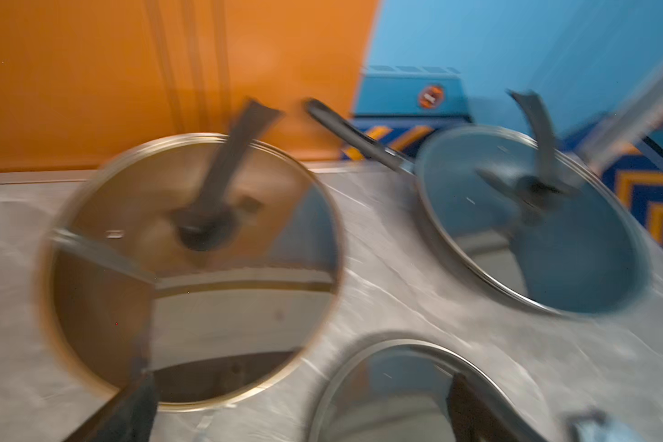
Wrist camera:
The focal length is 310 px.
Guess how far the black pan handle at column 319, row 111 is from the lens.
The distance from the camera to the black pan handle at column 319, row 111 is 438 mm.
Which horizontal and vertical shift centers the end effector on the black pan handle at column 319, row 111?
In the wrist camera view, aligning the jaws with the black pan handle at column 319, row 111 takes a move of 21 mm to the right and 18 mm up.
